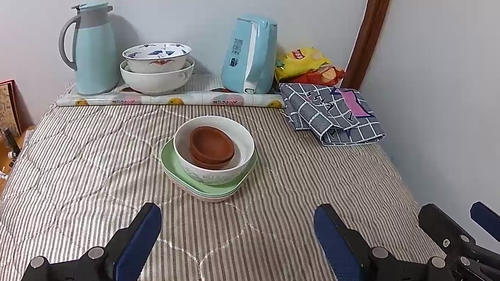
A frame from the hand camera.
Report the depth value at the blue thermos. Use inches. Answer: 17.3 in
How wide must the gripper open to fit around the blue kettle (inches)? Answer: 5.1 in
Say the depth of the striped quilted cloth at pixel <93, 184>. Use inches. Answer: 13.0 in
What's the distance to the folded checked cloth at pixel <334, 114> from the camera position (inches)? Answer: 21.5 in
